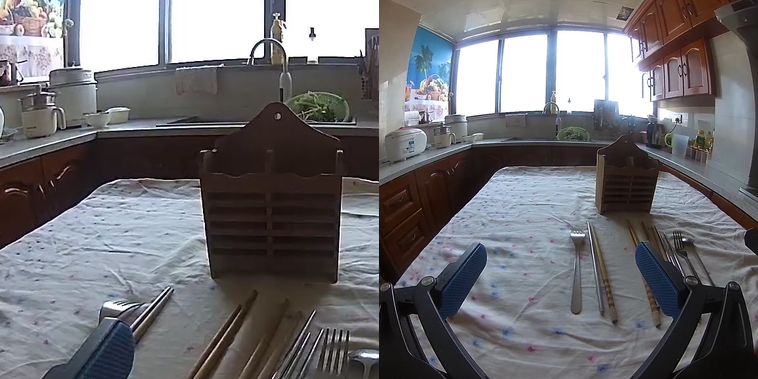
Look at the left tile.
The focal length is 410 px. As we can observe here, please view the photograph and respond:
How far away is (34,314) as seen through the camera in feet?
1.270

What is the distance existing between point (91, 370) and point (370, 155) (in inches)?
54.98

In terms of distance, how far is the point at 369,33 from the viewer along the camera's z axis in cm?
163.7

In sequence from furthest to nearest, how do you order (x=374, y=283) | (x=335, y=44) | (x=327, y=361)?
(x=335, y=44) → (x=374, y=283) → (x=327, y=361)

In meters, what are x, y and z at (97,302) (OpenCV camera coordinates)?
(-0.101, 0.114, 0.406)

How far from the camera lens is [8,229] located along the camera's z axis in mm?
1283

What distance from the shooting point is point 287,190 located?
1.296ft

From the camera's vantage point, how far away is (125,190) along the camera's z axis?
83.3cm

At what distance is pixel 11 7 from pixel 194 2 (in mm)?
1072

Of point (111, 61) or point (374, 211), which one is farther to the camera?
point (111, 61)

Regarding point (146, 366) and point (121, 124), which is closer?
point (146, 366)

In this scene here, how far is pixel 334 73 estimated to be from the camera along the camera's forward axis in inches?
70.54

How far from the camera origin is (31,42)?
2.159 m

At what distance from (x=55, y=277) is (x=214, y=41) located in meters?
1.995

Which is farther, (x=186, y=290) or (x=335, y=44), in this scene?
(x=335, y=44)

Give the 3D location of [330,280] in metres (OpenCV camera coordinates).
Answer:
(0.147, 0.097, 0.404)

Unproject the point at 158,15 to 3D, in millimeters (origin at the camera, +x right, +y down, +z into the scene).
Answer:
(-233, -1029, 2286)

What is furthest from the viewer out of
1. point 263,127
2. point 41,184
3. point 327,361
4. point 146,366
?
point 41,184

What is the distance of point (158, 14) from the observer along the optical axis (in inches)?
90.23

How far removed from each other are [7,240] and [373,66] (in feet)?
5.237

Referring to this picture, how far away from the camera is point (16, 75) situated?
6.368 feet

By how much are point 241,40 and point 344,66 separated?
627 mm

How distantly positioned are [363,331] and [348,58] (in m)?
1.882
